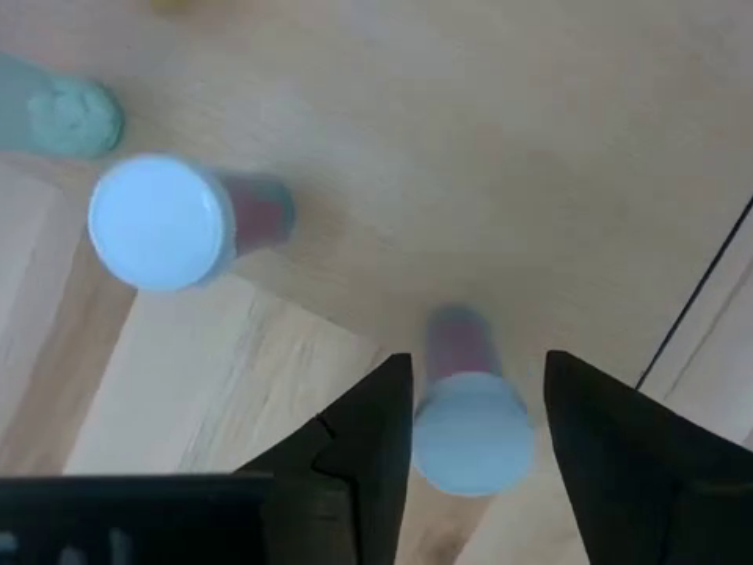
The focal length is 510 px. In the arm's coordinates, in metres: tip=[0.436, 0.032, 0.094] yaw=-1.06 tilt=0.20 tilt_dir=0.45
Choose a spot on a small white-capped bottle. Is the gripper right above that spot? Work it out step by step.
Small white-capped bottle: pixel (3, 104)
Going straight down, the gripper lands at: (478, 376)
Gap right in the image ≈ -0.091 m
Gap up in the image ≈ 0.055 m
Image right, in the arm's axes = (cos(yaw), sin(yaw)) = (cos(-1.06), sin(-1.06)) = (0.489, -0.872)
Image up, in the arm's axes = (-sin(yaw), cos(yaw)) = (0.872, 0.489)
Move = gap right × image right + gap up × image up = -0.091 × (0.489, -0.872) + 0.055 × (0.872, 0.489) = (0.003, 0.106) m
Target = tip + move = (0.436, 0.032) + (0.003, 0.106) = (0.439, 0.138) m
Length of the move = √(0.003² + 0.106²) = 0.106 m
Lined up (within 0.02 m)? 0.106 ≥ 0.02, so no
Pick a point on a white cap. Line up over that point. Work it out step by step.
White cap: pixel (160, 206)
Going straight down, the gripper lands at: (478, 376)
Gap right in the image ≈ -0.059 m
Gap up in the image ≈ 0.036 m
Image right, in the arm's axes = (cos(yaw), sin(yaw)) = (cos(-1.06), sin(-1.06)) = (0.489, -0.872)
Image up, in the arm's axes = (-sin(yaw), cos(yaw)) = (0.872, 0.489)
Move = gap right × image right + gap up × image up = -0.059 × (0.489, -0.872) + 0.036 × (0.872, 0.489) = (0.003, 0.069) m
Target = tip + move = (0.436, 0.032) + (0.003, 0.069) = (0.439, 0.101) m
Length of the move = √(0.003² + 0.069²) = 0.069 m
Lined up before moving (within 0.02 m)? 0.069 ≥ 0.02, so no
